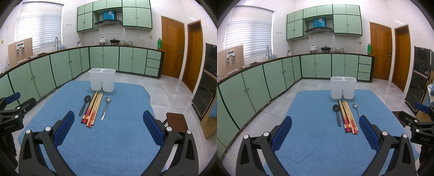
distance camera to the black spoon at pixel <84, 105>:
37.6 cm
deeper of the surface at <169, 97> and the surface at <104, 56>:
The surface at <104, 56>
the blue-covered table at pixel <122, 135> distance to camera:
25.3 cm
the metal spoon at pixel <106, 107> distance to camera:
37.7 cm
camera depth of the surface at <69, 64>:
162.7 cm
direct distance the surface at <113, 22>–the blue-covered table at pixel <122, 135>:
250.4 cm
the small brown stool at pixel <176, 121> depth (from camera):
52.3 cm
